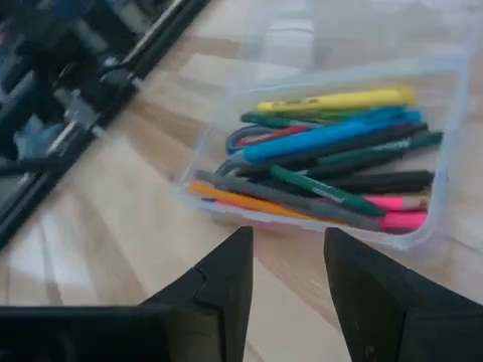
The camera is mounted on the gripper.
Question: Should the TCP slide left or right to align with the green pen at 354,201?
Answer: right

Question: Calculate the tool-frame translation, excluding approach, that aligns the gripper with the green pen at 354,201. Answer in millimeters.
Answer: right by 48 millimeters, down by 25 millimeters

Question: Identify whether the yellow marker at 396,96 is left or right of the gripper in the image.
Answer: right

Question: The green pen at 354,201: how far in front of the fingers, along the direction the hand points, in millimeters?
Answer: around 89 millimeters

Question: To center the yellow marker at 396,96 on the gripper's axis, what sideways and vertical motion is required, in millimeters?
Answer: right by 83 millimeters, up by 34 millimeters

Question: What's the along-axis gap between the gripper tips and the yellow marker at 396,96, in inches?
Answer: around 5.3 inches

